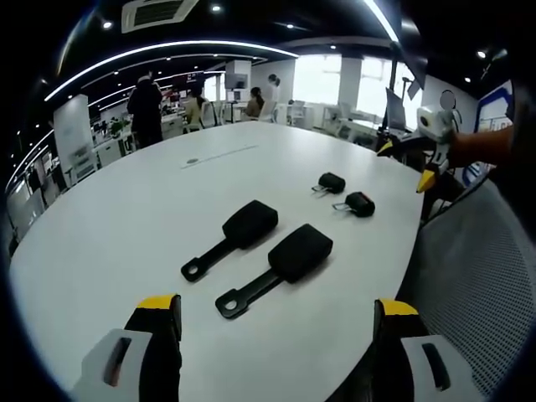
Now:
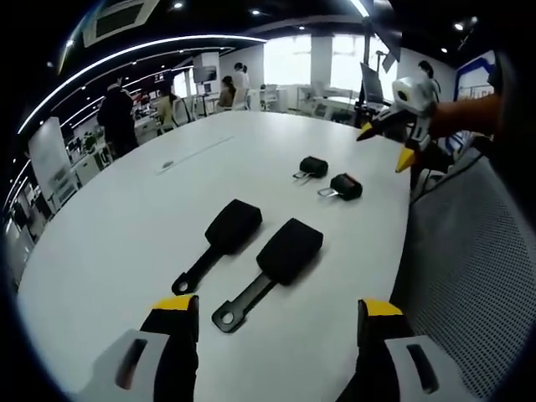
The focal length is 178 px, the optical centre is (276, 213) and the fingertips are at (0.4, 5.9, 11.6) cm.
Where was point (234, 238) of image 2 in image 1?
[249, 234]
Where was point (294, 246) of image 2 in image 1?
[304, 248]
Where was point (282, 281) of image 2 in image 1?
[289, 279]
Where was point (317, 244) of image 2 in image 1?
[327, 250]
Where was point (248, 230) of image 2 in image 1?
[263, 229]
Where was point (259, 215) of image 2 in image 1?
[275, 217]
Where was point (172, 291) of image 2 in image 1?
[181, 273]
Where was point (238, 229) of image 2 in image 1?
[254, 227]
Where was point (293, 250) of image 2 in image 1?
[303, 251]
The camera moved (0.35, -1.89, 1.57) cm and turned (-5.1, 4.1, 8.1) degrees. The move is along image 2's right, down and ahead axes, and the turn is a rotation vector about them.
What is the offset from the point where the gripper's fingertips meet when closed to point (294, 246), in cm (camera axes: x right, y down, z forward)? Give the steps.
In image 1: (304, 248)
Lens distortion: small
Corrected for the turn = (304, 248) rotated by (5.1, -4.1, -8.1) degrees = (294, 228)
Shift in y = 228 − 246 = -18 px
Pixels from centre = 228 − 213 = 15 px
Depth = (focal length × move down − pixels from centre × move ahead) / shift = (178 × (-1.89) − 15 × 1.57) / (-18) = (-336.42 − 23.55) / (-18) = -359.97 / (-18) = 20.0 cm
Right of the camera = (x − centre x) × depth / focal length = (294 − 276) × 20.0 / 178 = 2.0 cm
Down from the camera = (y − centre y) × depth / focal length = (246 − 213) × 20.0 / 178 = 3.7 cm
Offset = (right, down, depth) − fingertips = (2.0, 3.7, 20.0) − (0.4, 5.9, 11.6) = (1.6, -2.2, 8.4) cm
Between the fingers? no
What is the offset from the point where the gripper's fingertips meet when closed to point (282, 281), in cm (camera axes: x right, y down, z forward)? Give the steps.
In image 1: (289, 279)
Lens distortion: small
Corrected for the turn = (289, 279) rotated by (5.1, -4.1, -8.1) degrees = (284, 260)
Shift in y = 260 − 281 = -21 px
Pixels from centre = 260 − 213 = 47 px
Depth = (focal length × move down − pixels from centre × move ahead) / shift = (178 × (-1.89) − 47 × 1.57) / (-21) = (-336.42 − 73.79) / (-21) = -410.21 / (-21) = 19.5 cm
Right of the camera ≈ 0.8 cm
Down from the camera ≈ 7.9 cm
Offset = (right, down, depth) − fingertips = (0.8, 7.9, 19.5) − (0.4, 5.9, 11.6) = (0.4, 2.0, 7.9) cm
Between the fingers? no
